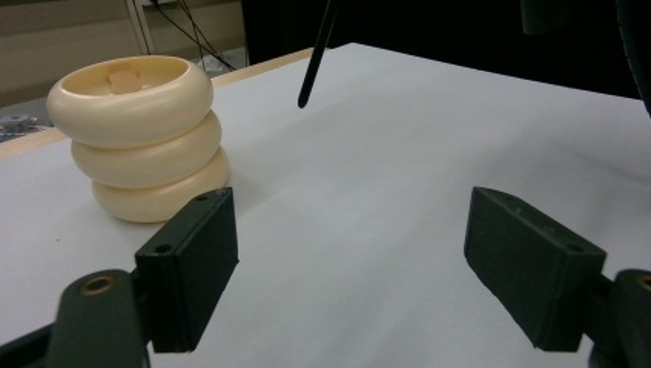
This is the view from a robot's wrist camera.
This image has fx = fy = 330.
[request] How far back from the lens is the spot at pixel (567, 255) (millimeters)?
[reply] 66mm, roughly.
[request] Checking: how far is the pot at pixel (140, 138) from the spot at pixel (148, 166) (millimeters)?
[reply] 20mm or so.
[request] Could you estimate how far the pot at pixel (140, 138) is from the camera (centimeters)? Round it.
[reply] The depth is 20cm.
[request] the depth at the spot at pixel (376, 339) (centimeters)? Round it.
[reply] 18cm.
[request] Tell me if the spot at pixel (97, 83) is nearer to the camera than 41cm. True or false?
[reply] True.
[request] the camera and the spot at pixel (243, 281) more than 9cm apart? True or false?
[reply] True.
